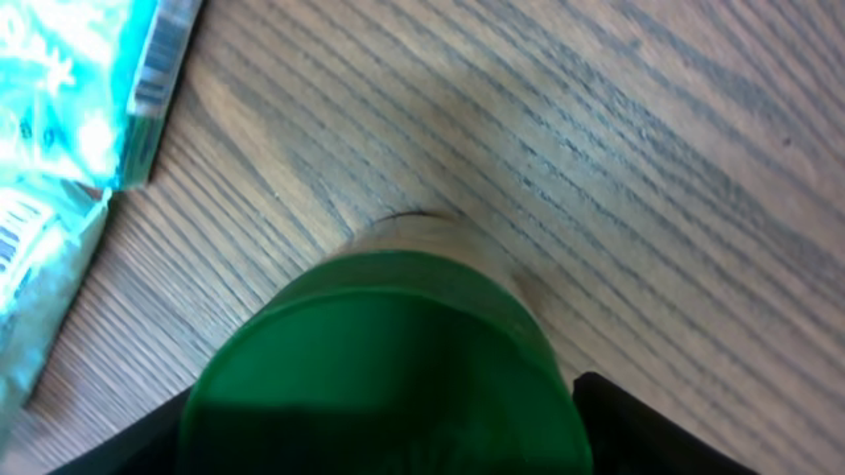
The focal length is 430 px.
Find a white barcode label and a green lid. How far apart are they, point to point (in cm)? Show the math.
White barcode label: at (168, 50), depth ≈ 12.8 cm
Green lid: at (386, 376), depth ≈ 6.3 cm
Gap in the image plane ≈ 10.4 cm
Depth gap = 12.8 - 6.3 = 6.5 cm
Distance = √(gap in the image plane² + depth gap²) = √(10.4² + 6.5²) = 12.3 cm
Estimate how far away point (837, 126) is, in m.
0.130
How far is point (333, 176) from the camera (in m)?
0.144
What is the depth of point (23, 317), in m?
0.138
